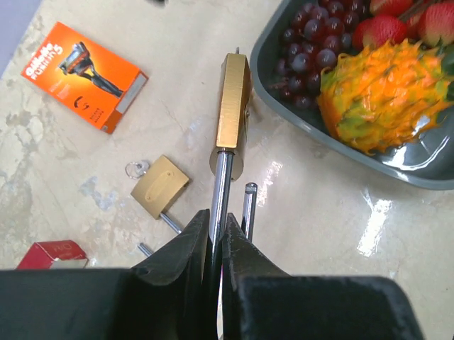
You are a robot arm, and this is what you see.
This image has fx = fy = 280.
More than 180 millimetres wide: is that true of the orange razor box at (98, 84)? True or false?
False.
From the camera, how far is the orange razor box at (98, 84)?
About 38.2 centimetres.
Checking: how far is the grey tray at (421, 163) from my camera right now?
About 29.3 centimetres.
